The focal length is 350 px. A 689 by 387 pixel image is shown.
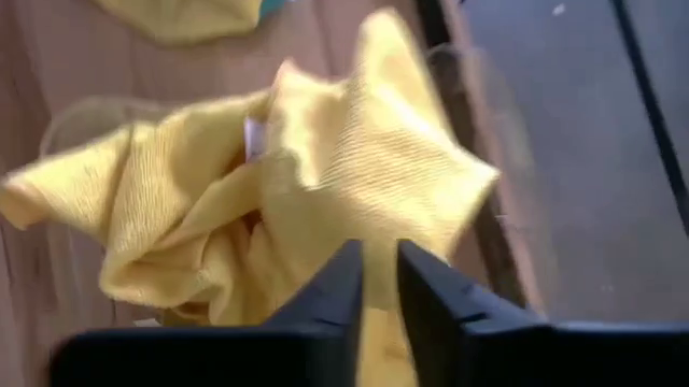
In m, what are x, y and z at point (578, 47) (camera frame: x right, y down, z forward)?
(0.923, -0.596, 1.406)

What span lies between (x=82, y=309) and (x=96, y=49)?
0.205 metres

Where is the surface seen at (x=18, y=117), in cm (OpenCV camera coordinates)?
(-25.5, -5.9, 26.7)

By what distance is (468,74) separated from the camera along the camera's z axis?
1.031ft

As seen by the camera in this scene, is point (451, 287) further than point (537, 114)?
No

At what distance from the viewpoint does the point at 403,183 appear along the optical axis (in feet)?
0.486

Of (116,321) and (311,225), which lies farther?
(116,321)

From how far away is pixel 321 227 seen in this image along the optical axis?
0.477 feet

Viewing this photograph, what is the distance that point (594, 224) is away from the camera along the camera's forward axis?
1.303 metres

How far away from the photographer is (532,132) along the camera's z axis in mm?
1317

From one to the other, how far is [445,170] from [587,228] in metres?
1.419

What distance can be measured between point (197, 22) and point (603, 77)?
1.637m

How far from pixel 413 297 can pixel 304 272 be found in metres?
0.078

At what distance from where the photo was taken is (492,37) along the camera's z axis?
4.454 ft

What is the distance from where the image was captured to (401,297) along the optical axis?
0.316ft

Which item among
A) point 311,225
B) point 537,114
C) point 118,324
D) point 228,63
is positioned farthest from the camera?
point 537,114

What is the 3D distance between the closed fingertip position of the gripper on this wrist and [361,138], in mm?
55

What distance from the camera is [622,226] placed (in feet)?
4.335

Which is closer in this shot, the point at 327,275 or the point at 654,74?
the point at 327,275

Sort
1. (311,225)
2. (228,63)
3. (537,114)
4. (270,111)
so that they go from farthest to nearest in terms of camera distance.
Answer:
(537,114) → (228,63) → (270,111) → (311,225)

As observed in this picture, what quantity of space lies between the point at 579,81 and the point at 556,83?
0.109 m

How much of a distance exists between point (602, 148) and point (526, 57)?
46.2 cm

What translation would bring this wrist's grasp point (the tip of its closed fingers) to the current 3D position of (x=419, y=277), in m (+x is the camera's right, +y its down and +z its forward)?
(0.005, 0.001, -0.029)

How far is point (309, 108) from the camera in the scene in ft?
0.575

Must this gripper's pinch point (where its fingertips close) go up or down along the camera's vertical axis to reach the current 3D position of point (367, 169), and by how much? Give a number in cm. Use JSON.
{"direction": "up", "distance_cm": 2.9}

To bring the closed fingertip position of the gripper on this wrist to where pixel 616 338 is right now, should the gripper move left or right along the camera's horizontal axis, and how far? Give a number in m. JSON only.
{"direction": "right", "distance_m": 0.016}

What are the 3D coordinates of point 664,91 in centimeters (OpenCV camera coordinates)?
(130.1, -42.7, 143.9)
